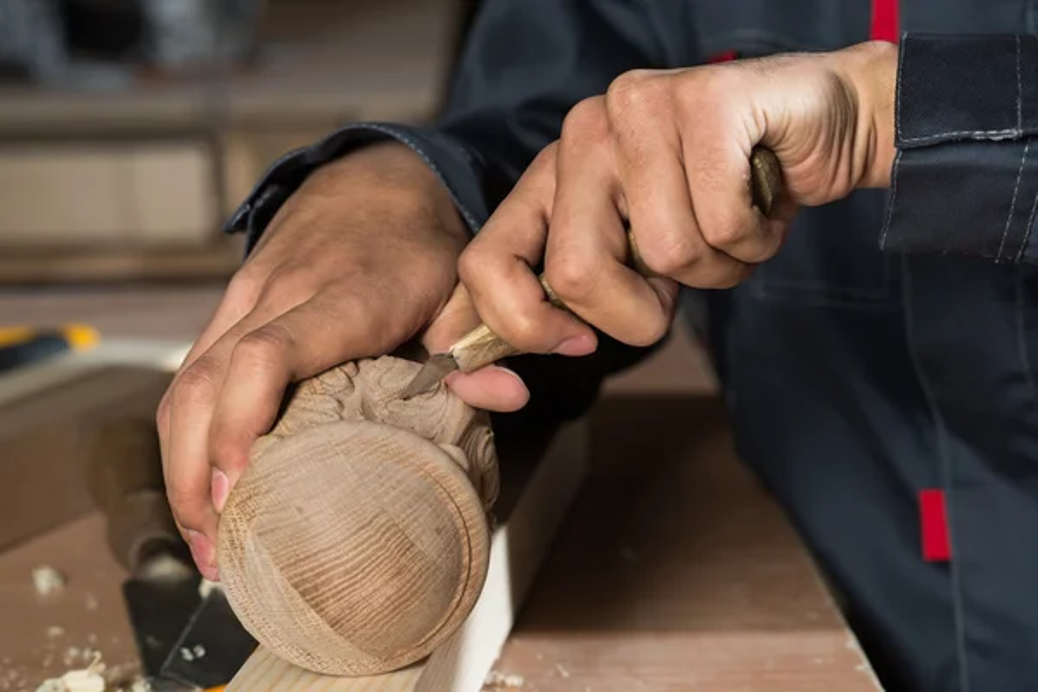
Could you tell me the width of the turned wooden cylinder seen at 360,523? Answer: 111 mm.
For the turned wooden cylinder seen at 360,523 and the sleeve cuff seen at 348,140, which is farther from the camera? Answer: The sleeve cuff.
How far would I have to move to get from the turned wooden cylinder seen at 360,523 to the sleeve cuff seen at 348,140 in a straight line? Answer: 240 mm.
